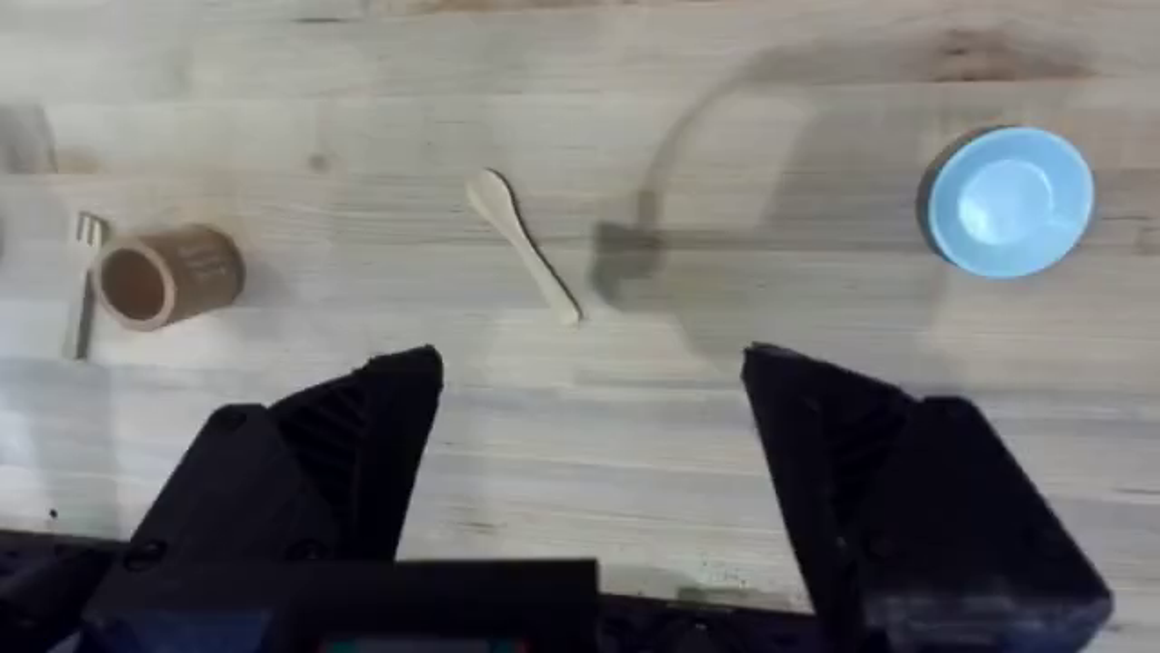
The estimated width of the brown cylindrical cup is 2.2 inches.
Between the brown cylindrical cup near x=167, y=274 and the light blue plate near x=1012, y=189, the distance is 19.1 inches.
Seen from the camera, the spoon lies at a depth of 16.0 inches.
